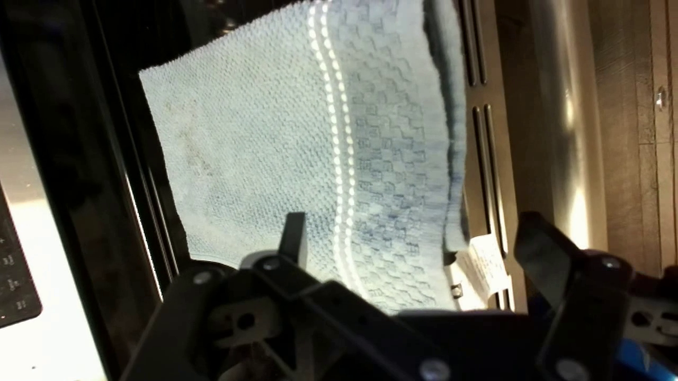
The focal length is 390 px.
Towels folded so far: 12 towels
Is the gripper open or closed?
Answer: The gripper is open.
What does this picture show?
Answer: A robot gripper's black fingers are in front of a light blue towel with white stripes, which is draped over the edge of a shiny black surface with metal trim.
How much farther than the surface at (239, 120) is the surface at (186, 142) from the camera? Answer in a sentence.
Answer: The surface at (186, 142) is farther by 9.0 cm.
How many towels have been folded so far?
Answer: 12 towels
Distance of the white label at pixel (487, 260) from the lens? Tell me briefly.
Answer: Close to 20.6 cm.
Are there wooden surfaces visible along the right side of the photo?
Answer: Yes, there is brown wood along the right side.
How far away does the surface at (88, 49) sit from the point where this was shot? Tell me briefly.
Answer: About 57.0 cm.
